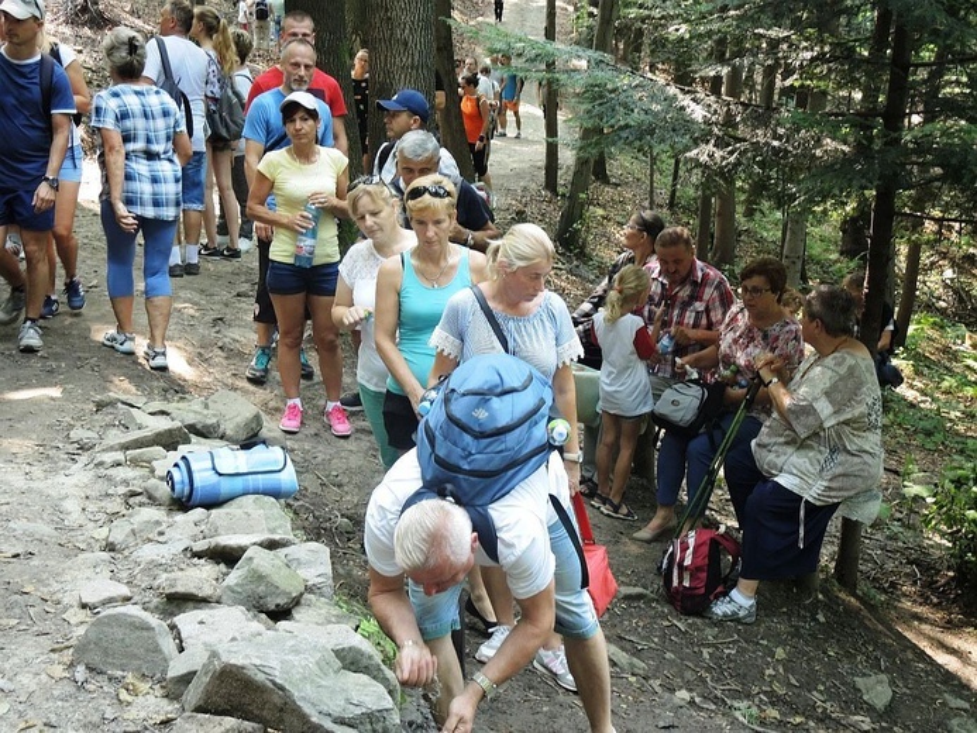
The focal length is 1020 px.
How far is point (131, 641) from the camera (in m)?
3.342
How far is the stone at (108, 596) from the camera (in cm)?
379.7
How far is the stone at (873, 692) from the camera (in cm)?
575.8
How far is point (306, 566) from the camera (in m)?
4.230
